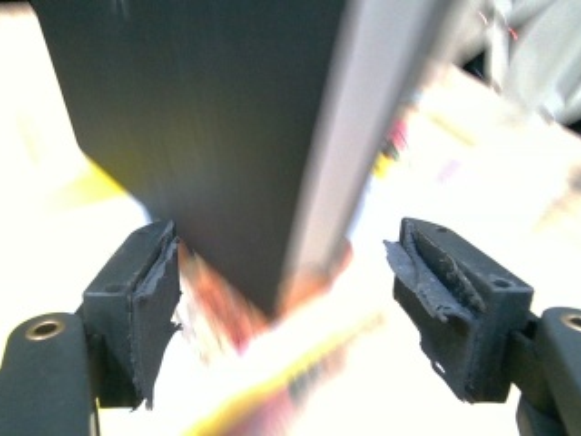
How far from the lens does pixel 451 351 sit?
78 mm

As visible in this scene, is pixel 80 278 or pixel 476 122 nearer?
pixel 80 278

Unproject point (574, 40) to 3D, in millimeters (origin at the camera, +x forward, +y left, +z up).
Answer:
(351, -236, 148)

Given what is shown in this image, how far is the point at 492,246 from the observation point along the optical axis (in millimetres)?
305

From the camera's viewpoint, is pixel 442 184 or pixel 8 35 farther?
pixel 8 35

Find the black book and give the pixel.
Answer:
(235, 148)

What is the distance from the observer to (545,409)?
0.064 m

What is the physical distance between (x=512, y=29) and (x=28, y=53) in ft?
1.577

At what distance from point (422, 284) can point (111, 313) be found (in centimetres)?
6.1

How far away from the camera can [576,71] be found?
0.356 m

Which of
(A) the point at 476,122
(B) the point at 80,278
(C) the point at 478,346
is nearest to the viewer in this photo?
(C) the point at 478,346

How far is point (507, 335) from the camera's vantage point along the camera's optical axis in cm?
7.1

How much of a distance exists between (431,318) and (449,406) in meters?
0.158

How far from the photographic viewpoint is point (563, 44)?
1.171 feet

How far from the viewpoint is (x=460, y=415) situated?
0.686 feet

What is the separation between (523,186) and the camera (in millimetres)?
369

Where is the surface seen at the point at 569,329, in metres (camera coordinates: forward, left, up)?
(0.064, -0.043, -0.017)

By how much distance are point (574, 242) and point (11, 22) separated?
599mm
